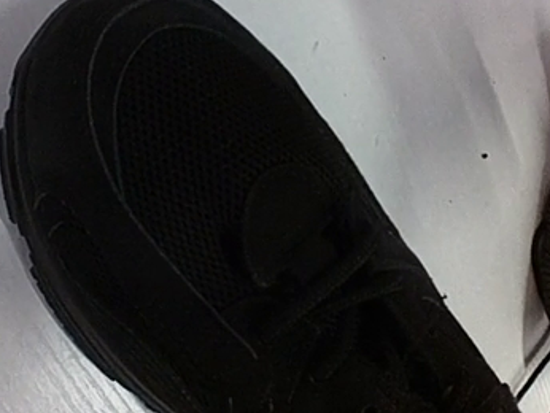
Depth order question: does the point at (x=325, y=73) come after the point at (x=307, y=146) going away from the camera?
yes

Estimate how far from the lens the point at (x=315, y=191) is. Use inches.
Estimated at 5.0 in.

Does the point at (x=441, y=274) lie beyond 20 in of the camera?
no

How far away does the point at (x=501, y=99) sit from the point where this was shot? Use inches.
I'd say 11.8 in.

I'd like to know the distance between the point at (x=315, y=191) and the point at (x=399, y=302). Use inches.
Roughly 1.3 in in a straight line.

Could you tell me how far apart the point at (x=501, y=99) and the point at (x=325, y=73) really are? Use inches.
Somewhere around 5.4 in.

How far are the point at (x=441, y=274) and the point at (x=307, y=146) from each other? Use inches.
Close to 6.2 in.

